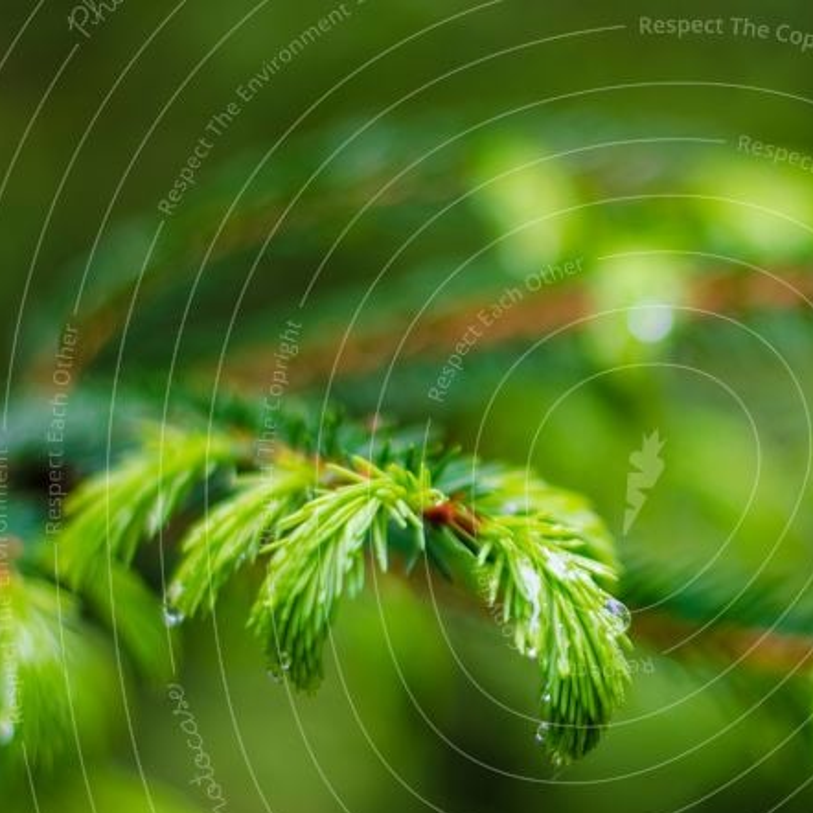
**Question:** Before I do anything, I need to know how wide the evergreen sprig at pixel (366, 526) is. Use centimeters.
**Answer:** 4.8 cm

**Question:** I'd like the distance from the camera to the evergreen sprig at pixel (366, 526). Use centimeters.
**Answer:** 37.7 cm

